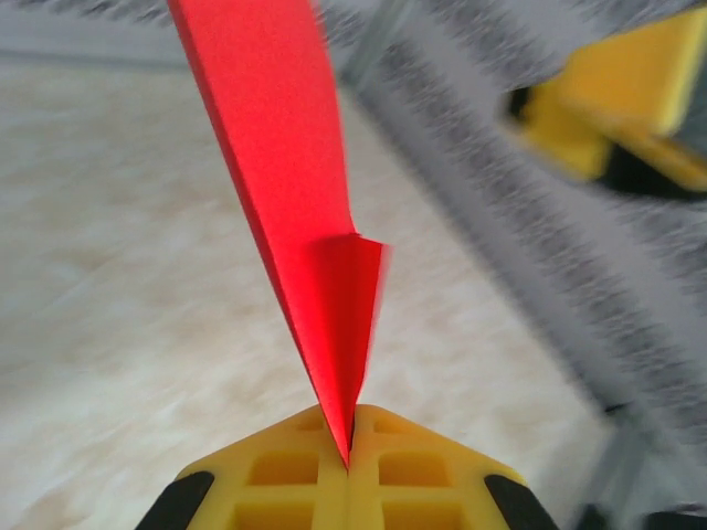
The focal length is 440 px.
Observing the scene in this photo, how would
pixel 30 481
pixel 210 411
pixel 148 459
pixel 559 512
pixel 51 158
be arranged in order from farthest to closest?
pixel 559 512, pixel 51 158, pixel 210 411, pixel 148 459, pixel 30 481

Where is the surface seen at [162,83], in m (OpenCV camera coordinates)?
(-0.231, -0.233, 0.542)

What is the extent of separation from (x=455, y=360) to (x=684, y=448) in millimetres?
381

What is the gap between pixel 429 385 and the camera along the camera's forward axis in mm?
485

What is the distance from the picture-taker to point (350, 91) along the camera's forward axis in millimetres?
835

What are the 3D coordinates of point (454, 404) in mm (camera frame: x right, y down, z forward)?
(122, 153, 489)

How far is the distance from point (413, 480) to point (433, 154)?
757 mm

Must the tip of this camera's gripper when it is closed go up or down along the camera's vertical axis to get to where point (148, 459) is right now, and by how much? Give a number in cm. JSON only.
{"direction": "down", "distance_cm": 10.4}

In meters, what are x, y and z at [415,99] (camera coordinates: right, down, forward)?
(0.125, -0.303, 0.777)

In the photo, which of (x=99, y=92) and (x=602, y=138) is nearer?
(x=602, y=138)

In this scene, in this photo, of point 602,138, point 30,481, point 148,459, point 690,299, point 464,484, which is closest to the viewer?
point 464,484

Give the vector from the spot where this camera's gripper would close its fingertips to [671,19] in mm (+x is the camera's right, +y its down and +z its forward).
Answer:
(92, -106, 30)

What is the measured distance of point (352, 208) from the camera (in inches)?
23.45

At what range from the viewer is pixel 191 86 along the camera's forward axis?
1.857ft

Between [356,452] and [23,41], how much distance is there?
0.598 metres

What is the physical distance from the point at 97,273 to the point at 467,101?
1.983 ft

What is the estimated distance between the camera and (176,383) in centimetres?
35.1

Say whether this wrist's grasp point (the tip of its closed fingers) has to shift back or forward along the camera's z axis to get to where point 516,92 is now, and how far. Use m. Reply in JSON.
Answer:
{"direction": "forward", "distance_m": 0.129}

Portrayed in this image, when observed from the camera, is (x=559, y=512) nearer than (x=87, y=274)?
No

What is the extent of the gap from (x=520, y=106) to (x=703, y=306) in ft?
1.691

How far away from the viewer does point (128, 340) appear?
1.151ft

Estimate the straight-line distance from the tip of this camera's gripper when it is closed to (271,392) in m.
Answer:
0.311

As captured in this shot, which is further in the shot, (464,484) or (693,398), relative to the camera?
(693,398)

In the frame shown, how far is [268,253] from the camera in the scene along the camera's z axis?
0.217 ft

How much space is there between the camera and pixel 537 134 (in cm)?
22.3

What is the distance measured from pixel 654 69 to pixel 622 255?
0.565 metres

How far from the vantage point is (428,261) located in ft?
2.011
